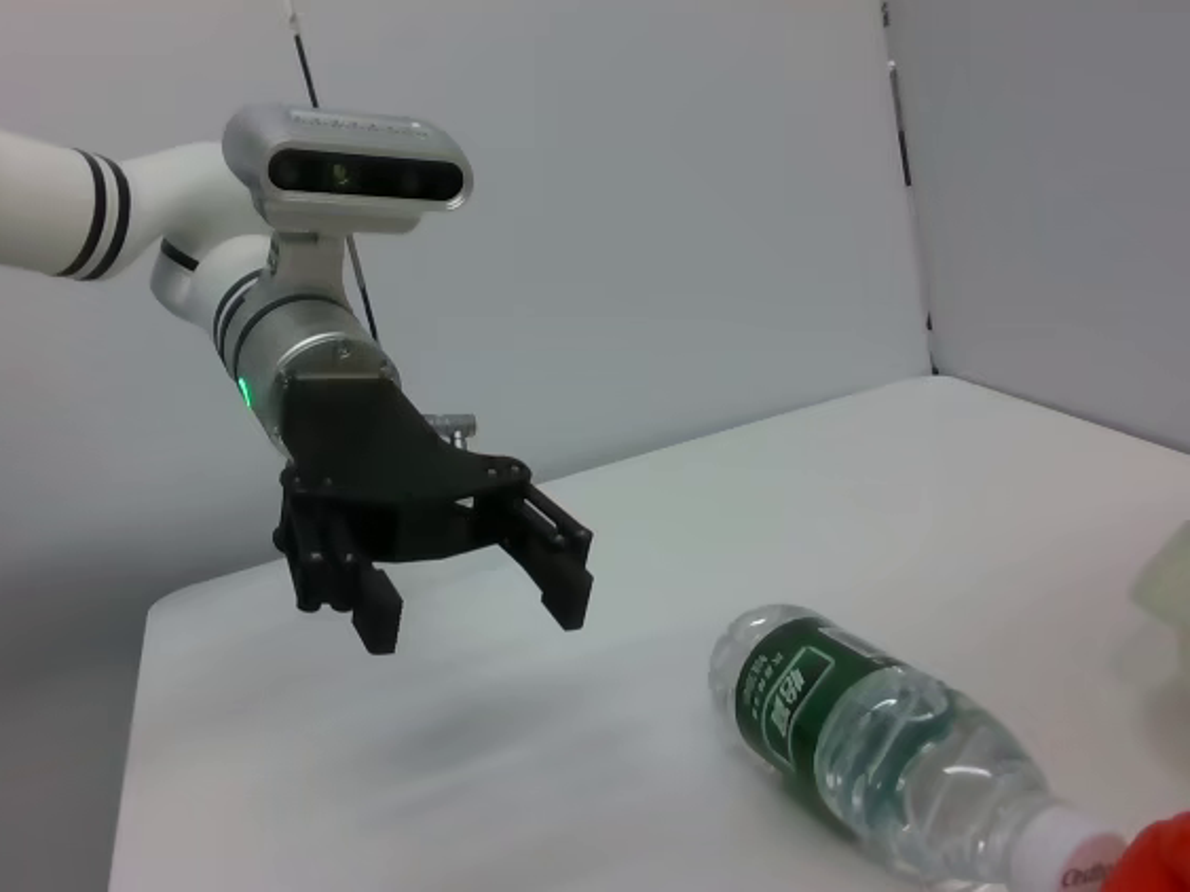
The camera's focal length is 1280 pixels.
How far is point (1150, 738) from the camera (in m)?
0.490
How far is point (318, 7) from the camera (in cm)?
84.3
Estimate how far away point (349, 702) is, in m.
0.662
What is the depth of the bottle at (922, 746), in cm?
44.1
